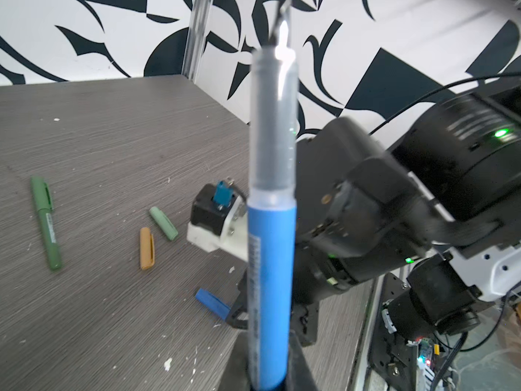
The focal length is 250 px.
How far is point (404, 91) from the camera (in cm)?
54.5
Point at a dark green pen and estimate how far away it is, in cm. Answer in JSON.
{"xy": [47, 222], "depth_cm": 29.6}
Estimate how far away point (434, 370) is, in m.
0.391
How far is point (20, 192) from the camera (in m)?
0.319
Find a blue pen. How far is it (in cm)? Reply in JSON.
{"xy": [272, 263], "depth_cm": 6.1}
